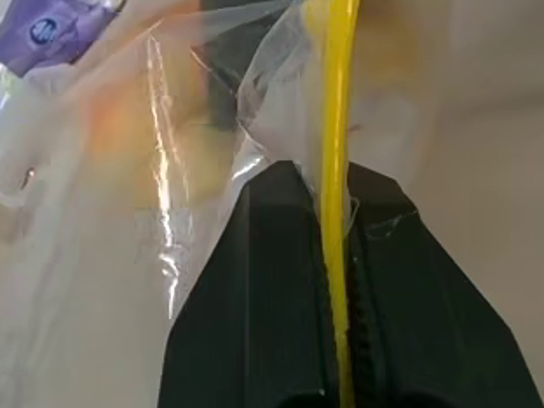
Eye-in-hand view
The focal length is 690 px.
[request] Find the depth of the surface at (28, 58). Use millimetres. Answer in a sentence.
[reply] Measured from the camera, the surface at (28, 58) is 451 mm away.
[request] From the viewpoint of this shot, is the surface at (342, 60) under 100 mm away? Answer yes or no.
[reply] Yes
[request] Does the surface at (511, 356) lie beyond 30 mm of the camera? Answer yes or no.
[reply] Yes
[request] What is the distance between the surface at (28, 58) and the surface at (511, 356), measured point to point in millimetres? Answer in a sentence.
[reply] The 3D distance between the surface at (28, 58) and the surface at (511, 356) comes to 442 mm.
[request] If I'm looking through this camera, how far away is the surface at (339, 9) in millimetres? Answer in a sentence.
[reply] The surface at (339, 9) appears at a camera distance of 85 mm.
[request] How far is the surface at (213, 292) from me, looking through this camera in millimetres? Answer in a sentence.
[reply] The camera is separated from the surface at (213, 292) by 71 mm.
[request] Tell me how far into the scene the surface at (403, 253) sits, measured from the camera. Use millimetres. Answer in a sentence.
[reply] The surface at (403, 253) is at a depth of 73 mm.
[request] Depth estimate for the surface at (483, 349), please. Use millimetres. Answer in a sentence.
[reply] Relative to the camera, the surface at (483, 349) sits at a depth of 67 mm.
